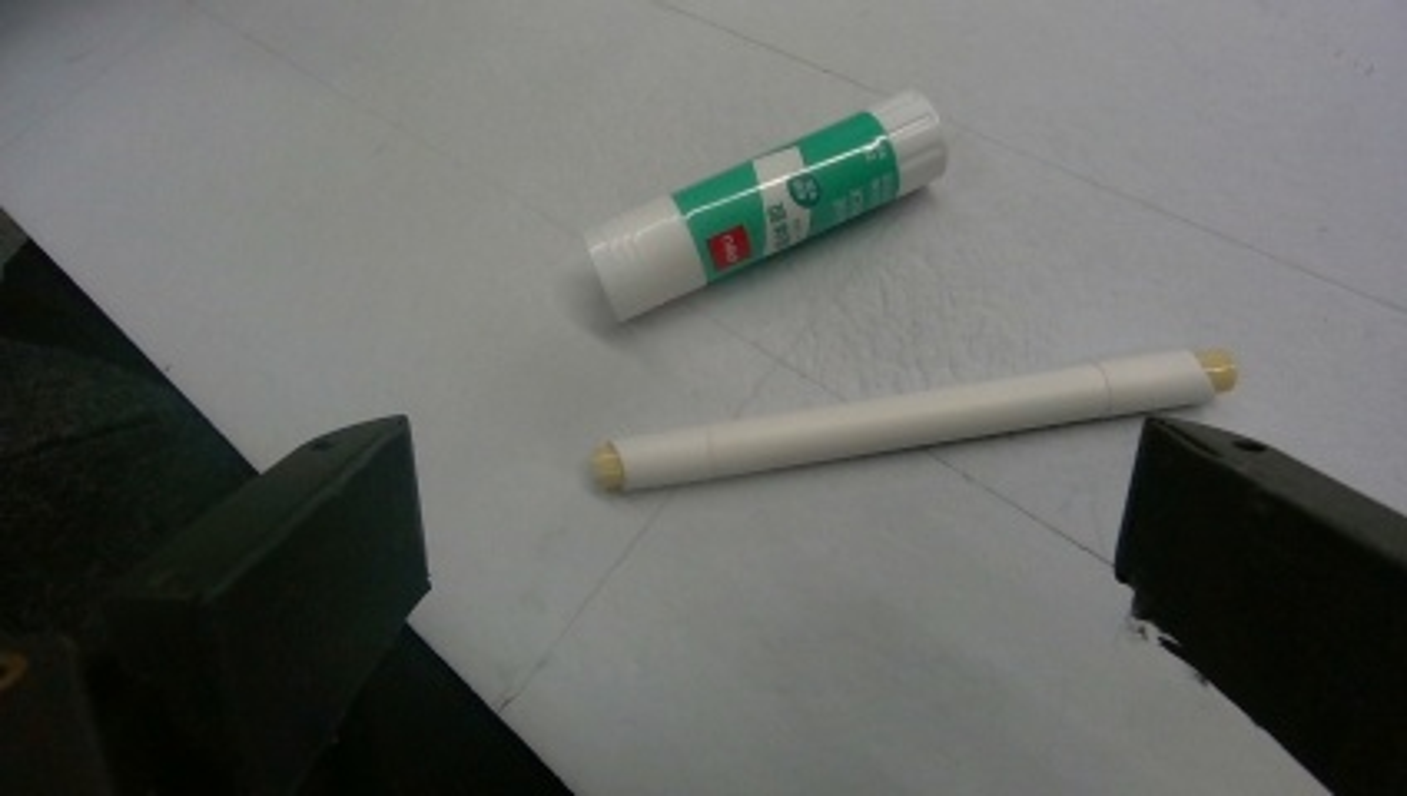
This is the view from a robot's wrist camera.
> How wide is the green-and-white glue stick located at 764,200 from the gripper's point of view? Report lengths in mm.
Looks like 24 mm.
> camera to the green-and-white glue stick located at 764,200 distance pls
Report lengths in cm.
Close to 18.3 cm.
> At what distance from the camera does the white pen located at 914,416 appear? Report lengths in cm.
The camera is 16.9 cm from the white pen located at 914,416.
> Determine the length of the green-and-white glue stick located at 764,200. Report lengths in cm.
Roughly 9.7 cm.
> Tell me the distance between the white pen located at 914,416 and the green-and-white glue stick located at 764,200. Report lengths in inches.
Somewhere around 2.6 in.
